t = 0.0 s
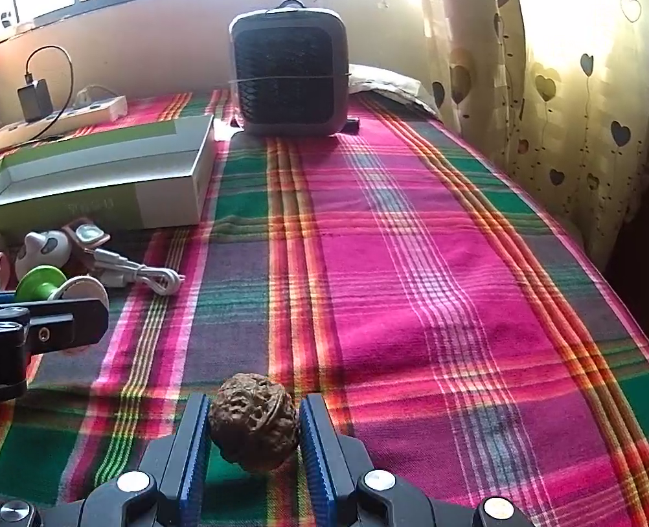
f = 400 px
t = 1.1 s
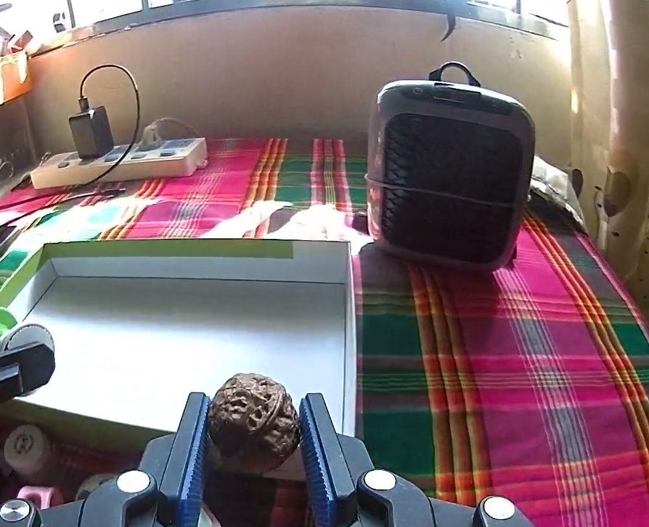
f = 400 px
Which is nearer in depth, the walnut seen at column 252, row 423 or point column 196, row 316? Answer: The walnut seen at column 252, row 423
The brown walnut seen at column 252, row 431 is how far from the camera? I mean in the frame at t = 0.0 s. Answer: 9.6 centimetres
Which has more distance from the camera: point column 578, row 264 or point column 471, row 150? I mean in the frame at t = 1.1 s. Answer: Point column 578, row 264
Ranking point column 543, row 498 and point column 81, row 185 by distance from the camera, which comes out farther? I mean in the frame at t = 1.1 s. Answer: Point column 81, row 185
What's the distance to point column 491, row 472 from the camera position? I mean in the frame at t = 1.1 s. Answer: 16.7 centimetres
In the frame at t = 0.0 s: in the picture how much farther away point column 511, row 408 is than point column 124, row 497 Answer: 8.2 centimetres
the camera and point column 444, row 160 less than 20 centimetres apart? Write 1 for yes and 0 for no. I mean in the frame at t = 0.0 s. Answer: 0
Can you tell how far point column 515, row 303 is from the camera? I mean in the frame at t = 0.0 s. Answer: 19.6 centimetres
